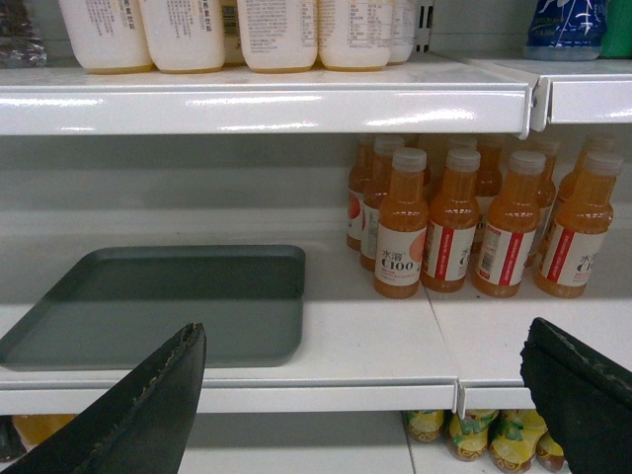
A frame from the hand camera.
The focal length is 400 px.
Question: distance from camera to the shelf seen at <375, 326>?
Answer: Depth: 0.489 m.

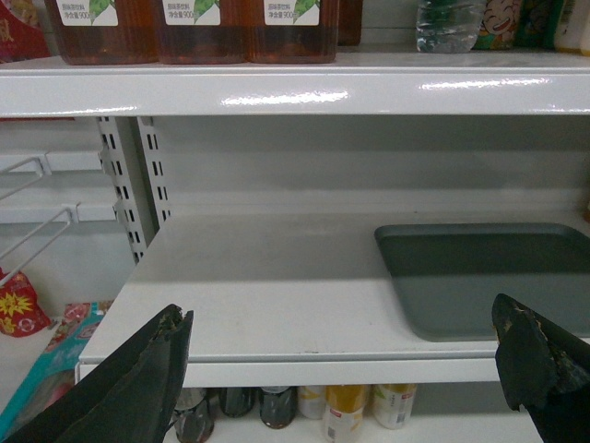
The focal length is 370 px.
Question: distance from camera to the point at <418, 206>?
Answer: Depth: 0.693 m.

